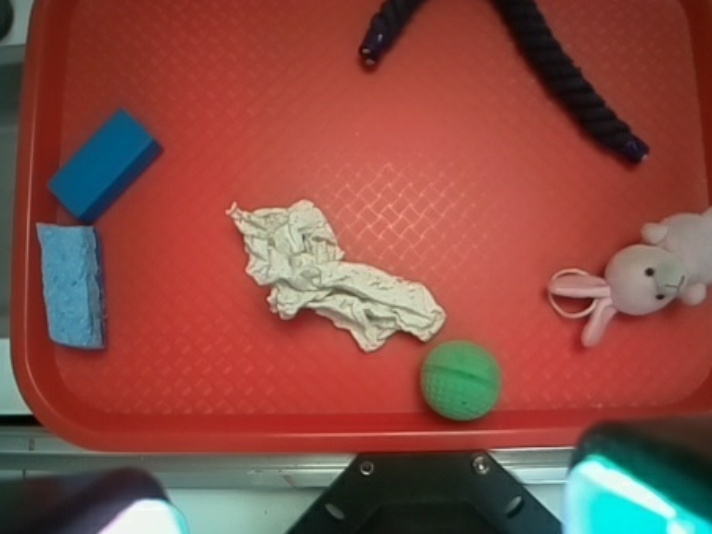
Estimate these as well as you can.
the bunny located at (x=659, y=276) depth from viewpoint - 10.6 inches
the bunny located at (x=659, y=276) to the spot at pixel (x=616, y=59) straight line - 5.5 inches
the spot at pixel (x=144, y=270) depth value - 11.9 inches
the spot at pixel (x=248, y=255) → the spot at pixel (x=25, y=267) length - 4.8 inches
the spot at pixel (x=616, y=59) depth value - 12.4 inches
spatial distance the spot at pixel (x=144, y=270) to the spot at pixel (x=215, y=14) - 6.3 inches
